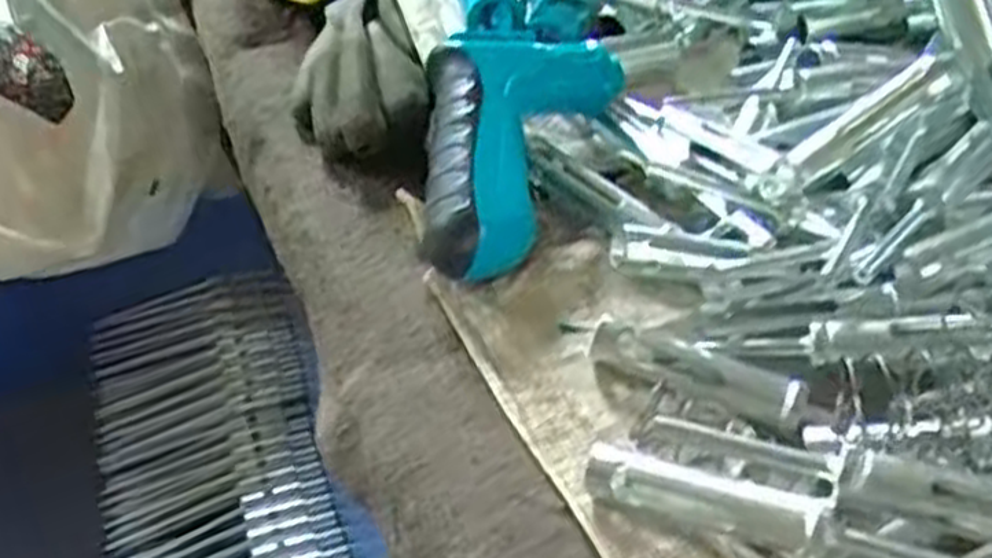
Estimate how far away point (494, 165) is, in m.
0.406
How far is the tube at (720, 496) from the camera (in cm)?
31.9
